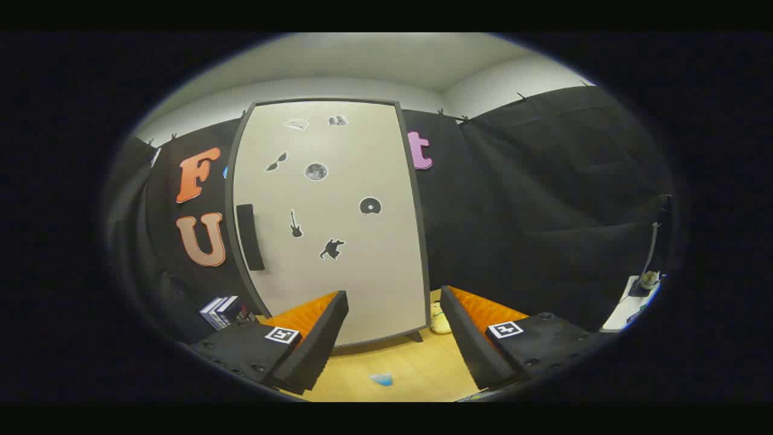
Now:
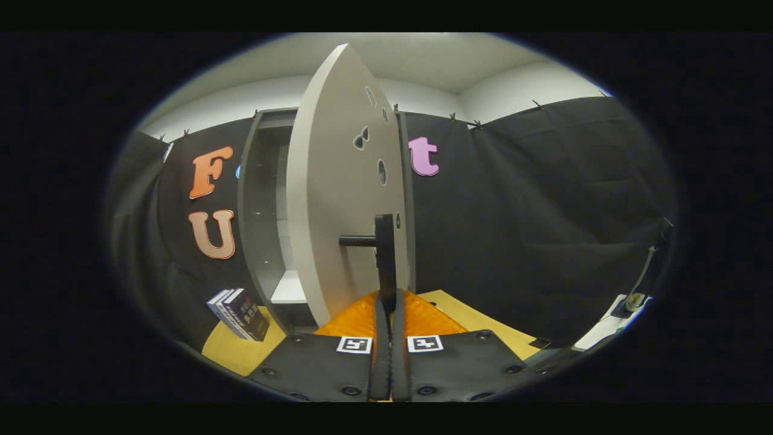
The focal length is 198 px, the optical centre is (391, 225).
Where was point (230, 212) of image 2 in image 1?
[219, 215]
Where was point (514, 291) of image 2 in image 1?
[520, 281]
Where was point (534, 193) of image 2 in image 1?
[530, 180]
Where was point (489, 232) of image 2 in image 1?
[488, 223]
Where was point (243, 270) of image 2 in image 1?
[235, 276]
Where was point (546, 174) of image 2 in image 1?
[540, 161]
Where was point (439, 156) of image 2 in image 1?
[431, 150]
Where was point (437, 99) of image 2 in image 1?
[423, 98]
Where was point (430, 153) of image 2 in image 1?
[422, 147]
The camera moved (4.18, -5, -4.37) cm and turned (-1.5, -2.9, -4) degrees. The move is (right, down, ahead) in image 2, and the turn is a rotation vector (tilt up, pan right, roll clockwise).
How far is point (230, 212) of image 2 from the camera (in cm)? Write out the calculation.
In image 1: (219, 215)
Lens distortion: too large to triangulate
Depth: about 69.6 cm
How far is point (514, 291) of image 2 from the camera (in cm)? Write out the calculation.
In image 1: (520, 281)
Lens distortion: too large to triangulate
Depth: about 98.1 cm
